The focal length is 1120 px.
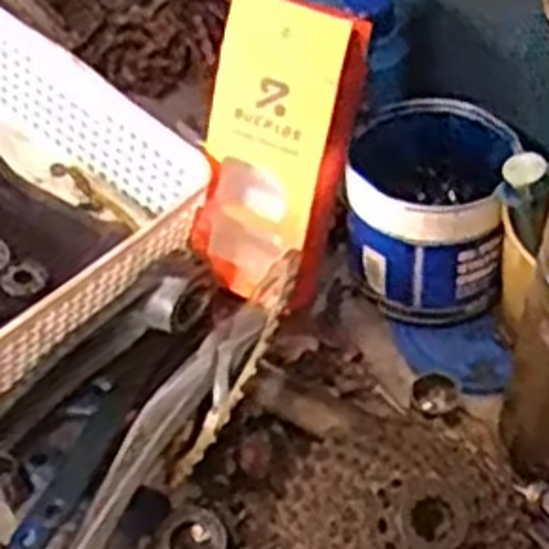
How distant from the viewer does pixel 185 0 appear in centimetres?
83.1

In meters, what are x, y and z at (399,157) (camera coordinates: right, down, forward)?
(0.078, -0.072, 0.696)

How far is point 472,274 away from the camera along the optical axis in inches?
25.44

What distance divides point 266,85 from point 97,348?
0.583 feet

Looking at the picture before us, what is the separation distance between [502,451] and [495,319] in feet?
0.30

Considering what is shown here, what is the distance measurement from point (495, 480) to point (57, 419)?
25.3 cm

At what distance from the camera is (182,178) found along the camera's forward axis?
0.69m

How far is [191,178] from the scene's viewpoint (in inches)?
27.27

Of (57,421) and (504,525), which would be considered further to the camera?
(57,421)

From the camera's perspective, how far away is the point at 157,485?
1.986ft

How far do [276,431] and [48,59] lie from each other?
27.4cm

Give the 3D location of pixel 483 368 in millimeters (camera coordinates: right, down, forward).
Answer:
(125, 56, 661)

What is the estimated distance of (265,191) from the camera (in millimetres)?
693

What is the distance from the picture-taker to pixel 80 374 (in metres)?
0.65

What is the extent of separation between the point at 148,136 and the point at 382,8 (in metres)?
0.17

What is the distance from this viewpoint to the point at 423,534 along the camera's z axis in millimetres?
541

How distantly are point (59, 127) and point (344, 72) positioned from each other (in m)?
0.22

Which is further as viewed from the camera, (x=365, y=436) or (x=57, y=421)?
(x=57, y=421)

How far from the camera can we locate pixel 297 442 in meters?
0.64

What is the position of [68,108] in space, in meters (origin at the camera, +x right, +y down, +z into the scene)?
(-0.131, -0.105, 0.734)
